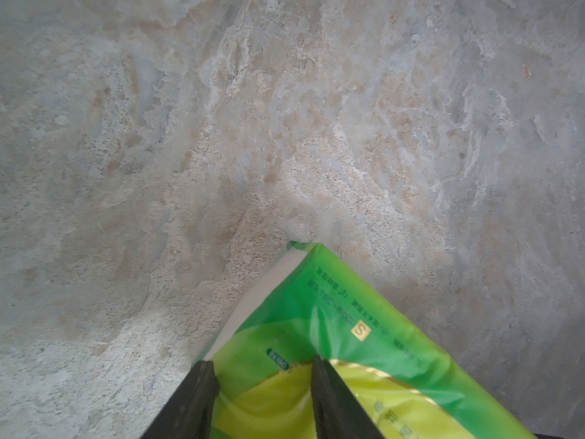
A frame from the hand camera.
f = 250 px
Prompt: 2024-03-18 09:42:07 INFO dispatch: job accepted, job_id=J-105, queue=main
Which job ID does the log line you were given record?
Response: The job ID is J-105.

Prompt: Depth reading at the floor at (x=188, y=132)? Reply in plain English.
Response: Looks like 13.2 centimeters.

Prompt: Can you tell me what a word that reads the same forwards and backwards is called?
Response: It is called a palindrome.

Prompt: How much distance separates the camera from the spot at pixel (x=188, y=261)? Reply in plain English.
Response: Approximately 13.1 centimeters.

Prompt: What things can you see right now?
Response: I can see a green and yellow plastic package, a mottled grey stone-like surface and the two dark tips of my gripper.

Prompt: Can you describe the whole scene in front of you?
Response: I'm looking down at a mottled grey and brown surface that looks like stone or tile. A shiny green and yellow plastic package with a pale side lies at the bottom of the view, angled toward the lower right. The dark tips of my gripper are at the bottom edge, over the package.

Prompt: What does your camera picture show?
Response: It shows my dark gripper fingers over a glossy green and yellow package on a grey, stone-like surface.

